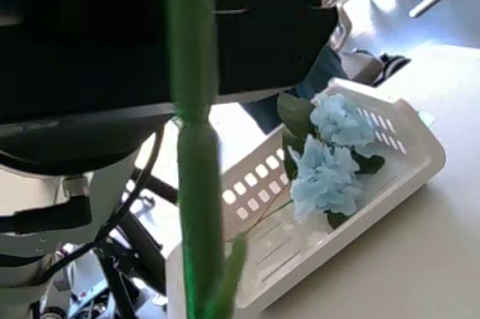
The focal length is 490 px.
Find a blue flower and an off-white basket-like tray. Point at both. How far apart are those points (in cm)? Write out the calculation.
Blue flower: pixel (323, 177), depth ≈ 68.8 cm
Off-white basket-like tray: pixel (278, 254), depth ≈ 74.8 cm
Difference in the image plane ≈ 13.6 cm
Depth difference = 74.8 - 68.8 = 6.0 cm
Straight-line distance = √(difference in the image plane² + depth difference²) = √(13.6² + 6.0²) = 14.9 cm
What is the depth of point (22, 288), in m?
0.33
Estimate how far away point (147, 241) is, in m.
1.13
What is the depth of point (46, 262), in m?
0.33
